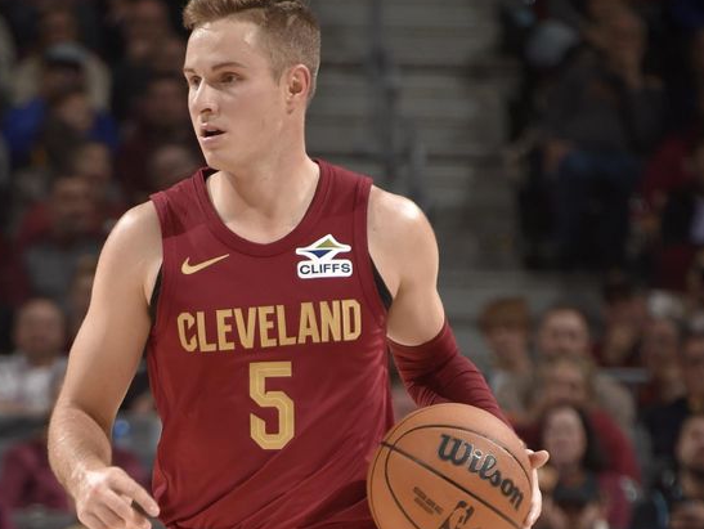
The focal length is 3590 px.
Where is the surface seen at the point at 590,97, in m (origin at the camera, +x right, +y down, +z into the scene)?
(1.42, -1.00, 21.52)

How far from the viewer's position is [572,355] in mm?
17570

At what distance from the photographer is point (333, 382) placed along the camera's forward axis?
26.3 ft

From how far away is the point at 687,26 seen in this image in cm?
2336

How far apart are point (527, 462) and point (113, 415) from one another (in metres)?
0.96

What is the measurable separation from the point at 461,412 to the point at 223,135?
82cm

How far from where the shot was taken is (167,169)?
19.8m

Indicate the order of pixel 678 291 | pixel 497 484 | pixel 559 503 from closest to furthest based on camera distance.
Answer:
pixel 497 484 → pixel 559 503 → pixel 678 291

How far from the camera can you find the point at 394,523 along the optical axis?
777 centimetres

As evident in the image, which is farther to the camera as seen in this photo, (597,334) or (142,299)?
(597,334)

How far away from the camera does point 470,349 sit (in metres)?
20.2

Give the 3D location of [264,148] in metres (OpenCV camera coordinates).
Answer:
(-0.20, -0.26, 8.18)

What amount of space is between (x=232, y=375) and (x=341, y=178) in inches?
26.6

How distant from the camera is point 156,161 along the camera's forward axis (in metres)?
19.9

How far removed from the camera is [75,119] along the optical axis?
67.3ft

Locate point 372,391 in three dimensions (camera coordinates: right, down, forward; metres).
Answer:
(0.05, 0.29, 8.13)

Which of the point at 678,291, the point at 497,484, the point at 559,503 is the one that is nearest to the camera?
the point at 497,484

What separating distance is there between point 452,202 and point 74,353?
46.7 ft

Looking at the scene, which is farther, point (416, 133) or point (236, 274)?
point (416, 133)

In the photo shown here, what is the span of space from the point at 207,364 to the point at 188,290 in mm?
182

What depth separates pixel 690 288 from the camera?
20.1m

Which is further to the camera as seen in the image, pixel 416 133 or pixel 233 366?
pixel 416 133

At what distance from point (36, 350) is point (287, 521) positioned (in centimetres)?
997
